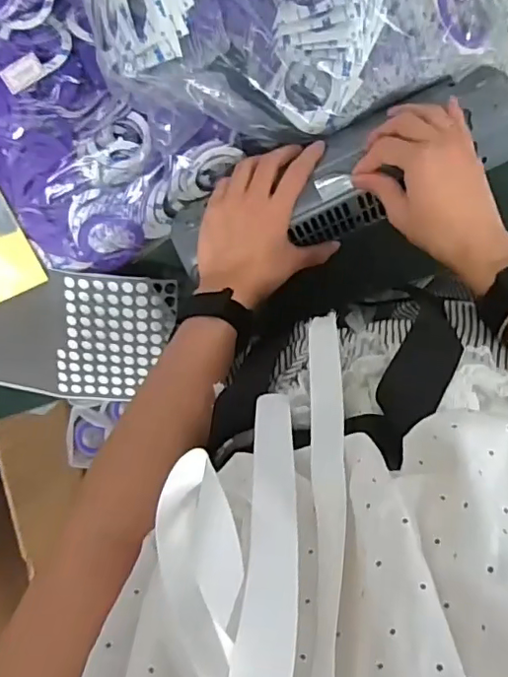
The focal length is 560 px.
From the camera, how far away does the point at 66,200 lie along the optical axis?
0.526m

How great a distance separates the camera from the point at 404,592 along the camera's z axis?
0.611 feet

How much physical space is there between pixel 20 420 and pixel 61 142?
537mm

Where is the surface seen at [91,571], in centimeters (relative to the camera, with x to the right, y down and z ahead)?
(-7.4, 10.7, 27.2)

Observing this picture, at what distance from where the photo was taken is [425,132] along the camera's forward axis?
39.7cm

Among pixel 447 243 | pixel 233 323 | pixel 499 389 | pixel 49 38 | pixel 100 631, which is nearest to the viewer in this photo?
pixel 100 631

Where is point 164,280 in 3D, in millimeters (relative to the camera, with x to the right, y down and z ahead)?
(-87, -59, 559)

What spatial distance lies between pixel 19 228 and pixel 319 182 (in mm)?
287

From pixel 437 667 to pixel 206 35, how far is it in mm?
470

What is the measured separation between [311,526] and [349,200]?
0.296 meters

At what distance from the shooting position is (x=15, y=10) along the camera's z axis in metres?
0.493

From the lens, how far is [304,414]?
320mm

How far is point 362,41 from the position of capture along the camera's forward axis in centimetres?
43.0

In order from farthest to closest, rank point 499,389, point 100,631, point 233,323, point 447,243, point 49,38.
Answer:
1. point 49,38
2. point 233,323
3. point 447,243
4. point 499,389
5. point 100,631

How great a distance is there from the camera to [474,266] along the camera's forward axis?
0.373 meters

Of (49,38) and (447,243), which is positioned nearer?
(447,243)

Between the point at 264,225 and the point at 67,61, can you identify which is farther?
the point at 67,61

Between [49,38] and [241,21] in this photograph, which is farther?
[49,38]

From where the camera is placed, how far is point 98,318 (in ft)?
1.864

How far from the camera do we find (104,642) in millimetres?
243

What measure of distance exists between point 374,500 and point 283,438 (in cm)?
7.6

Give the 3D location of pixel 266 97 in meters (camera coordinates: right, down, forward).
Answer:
(0.012, -0.209, 0.476)

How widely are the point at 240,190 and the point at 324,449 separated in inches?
10.00
